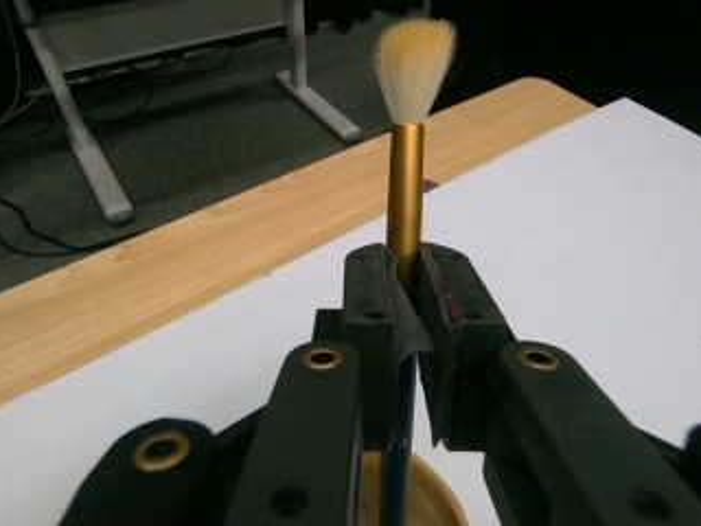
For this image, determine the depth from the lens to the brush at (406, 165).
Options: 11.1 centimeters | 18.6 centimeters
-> 11.1 centimeters
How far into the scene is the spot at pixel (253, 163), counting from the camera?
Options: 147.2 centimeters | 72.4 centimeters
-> 147.2 centimeters
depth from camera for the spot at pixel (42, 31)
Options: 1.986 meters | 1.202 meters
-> 1.202 meters
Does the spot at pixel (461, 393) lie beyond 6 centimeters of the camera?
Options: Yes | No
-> Yes
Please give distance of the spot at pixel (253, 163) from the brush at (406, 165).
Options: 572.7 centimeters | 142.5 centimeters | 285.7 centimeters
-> 142.5 centimeters
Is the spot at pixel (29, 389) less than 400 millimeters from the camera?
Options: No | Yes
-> Yes
